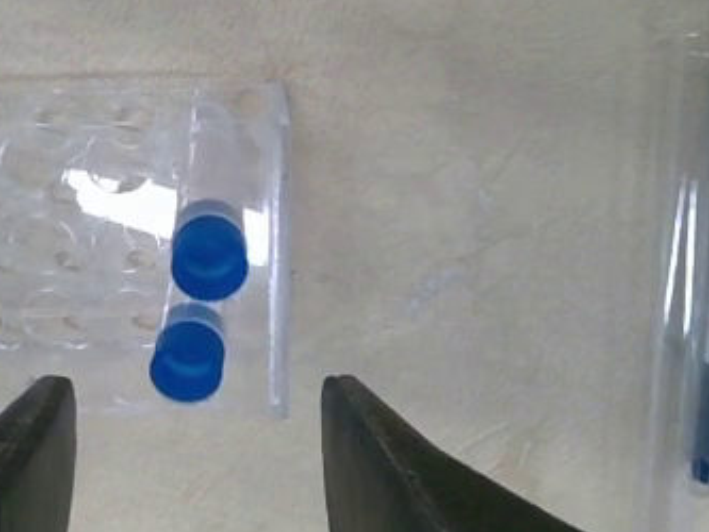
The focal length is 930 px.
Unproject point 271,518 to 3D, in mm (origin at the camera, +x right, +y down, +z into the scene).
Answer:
(-26, 79, 286)

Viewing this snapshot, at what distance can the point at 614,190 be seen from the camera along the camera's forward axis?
248 millimetres

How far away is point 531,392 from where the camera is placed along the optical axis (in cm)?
27.4

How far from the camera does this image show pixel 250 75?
224 mm

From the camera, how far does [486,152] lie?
239 millimetres

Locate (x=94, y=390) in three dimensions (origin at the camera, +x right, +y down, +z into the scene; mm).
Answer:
(-75, 36, 258)

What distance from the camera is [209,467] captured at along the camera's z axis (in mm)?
274

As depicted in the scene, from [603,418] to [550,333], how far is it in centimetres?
3.5

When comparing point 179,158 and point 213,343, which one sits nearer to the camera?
point 213,343

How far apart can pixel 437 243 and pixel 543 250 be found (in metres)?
0.028

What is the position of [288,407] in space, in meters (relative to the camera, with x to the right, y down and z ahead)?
(-0.020, 0.041, 0.267)

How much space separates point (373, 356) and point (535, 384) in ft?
0.155

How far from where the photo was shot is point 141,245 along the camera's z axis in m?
0.239

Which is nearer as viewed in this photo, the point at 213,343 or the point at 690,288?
the point at 213,343

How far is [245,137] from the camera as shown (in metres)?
0.229

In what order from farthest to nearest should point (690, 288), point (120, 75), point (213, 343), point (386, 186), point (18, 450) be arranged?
point (690, 288) → point (386, 186) → point (120, 75) → point (213, 343) → point (18, 450)

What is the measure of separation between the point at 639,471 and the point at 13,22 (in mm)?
218

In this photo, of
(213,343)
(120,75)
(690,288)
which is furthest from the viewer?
(690,288)

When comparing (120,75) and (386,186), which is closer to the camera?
(120,75)

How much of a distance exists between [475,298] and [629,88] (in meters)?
0.065

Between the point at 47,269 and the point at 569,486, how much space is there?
6.61 inches

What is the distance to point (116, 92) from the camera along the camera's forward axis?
22.0 cm

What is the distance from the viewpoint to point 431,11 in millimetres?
222
